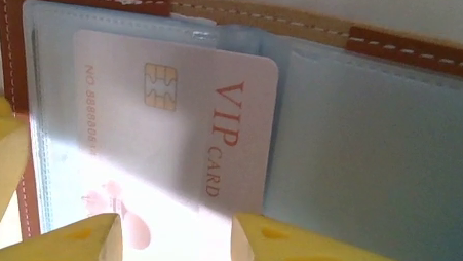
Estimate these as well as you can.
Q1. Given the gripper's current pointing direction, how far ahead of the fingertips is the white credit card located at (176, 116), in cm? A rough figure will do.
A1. 2 centimeters along the approach axis.

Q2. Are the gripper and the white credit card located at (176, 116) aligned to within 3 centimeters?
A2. Yes.

